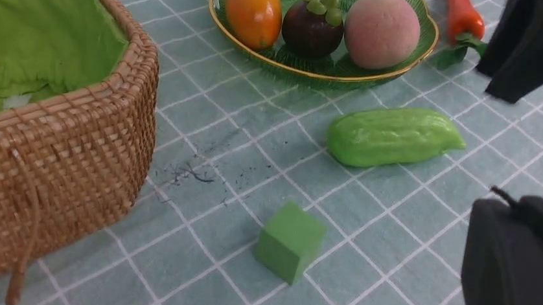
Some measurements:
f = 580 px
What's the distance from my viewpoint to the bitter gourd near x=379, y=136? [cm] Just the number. 50.9
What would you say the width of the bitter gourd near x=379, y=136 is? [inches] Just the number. 1.9
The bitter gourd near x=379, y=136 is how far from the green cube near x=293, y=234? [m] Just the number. 0.135
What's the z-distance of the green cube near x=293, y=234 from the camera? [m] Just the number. 0.417
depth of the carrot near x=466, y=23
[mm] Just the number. 666
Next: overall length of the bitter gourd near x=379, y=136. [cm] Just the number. 12.0
